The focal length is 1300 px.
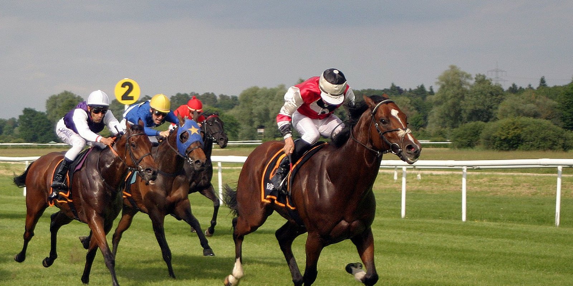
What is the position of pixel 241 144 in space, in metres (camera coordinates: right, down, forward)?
(-2.10, 0.06, 60.59)

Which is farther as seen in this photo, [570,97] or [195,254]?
[570,97]

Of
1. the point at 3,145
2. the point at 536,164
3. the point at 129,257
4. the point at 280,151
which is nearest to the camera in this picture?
the point at 280,151

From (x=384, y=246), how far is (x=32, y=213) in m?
4.29

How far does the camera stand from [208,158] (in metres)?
16.1

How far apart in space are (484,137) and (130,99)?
34.1 meters

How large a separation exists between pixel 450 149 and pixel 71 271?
44140mm

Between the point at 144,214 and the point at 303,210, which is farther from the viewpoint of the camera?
the point at 144,214

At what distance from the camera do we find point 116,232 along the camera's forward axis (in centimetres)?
1355

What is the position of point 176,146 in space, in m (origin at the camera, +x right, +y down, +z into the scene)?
(-1.13, 0.03, 13.33)

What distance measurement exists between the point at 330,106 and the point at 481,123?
47997mm

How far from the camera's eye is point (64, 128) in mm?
13562

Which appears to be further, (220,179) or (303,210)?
(220,179)

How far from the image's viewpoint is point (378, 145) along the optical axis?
8.68m

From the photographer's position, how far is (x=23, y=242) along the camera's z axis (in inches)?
650

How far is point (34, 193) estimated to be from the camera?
13.9m

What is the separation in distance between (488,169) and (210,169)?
24.6 m

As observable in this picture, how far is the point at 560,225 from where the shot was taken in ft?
60.7

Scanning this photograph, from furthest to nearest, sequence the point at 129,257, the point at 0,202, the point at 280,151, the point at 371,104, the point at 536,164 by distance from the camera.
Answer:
the point at 0,202
the point at 536,164
the point at 129,257
the point at 280,151
the point at 371,104

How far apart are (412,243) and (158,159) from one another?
12.2 feet

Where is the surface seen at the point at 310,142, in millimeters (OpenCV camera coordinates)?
(200, -4, 10711)

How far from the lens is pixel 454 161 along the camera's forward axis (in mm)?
20891

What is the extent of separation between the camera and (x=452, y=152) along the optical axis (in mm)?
51344
